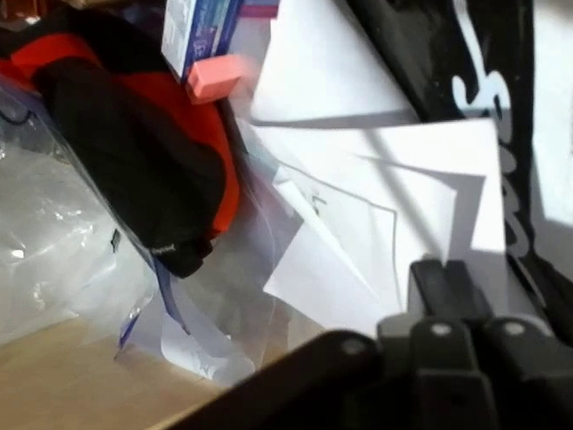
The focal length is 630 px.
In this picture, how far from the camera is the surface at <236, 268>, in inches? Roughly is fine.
19
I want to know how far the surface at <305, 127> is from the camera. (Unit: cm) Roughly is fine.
25
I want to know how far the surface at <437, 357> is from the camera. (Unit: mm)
116
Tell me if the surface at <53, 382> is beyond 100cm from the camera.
No.
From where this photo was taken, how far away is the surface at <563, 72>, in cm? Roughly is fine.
17
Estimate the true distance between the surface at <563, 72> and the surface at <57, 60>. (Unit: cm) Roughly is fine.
30
